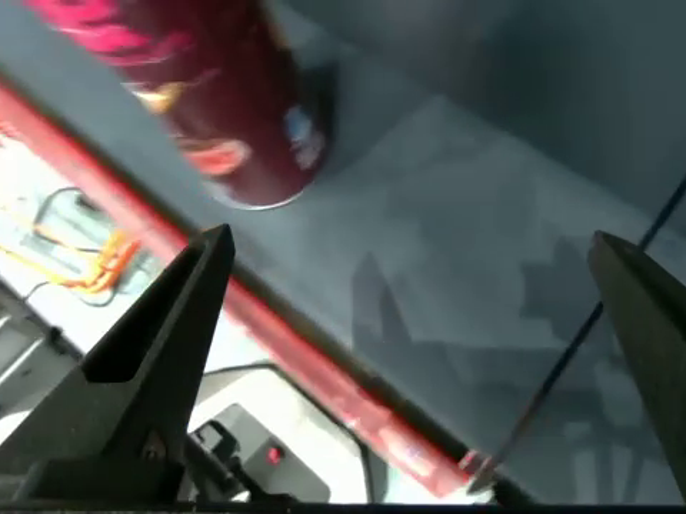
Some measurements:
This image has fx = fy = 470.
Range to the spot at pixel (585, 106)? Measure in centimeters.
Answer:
22.2 centimeters
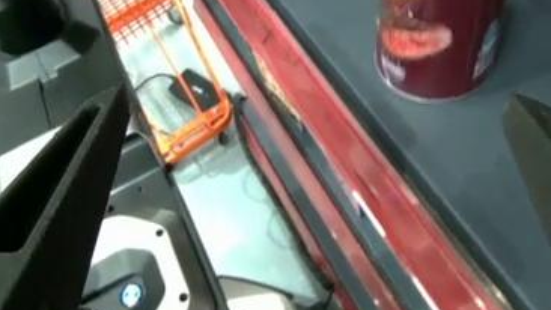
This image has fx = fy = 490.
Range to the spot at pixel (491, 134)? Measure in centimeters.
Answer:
25.9 centimeters
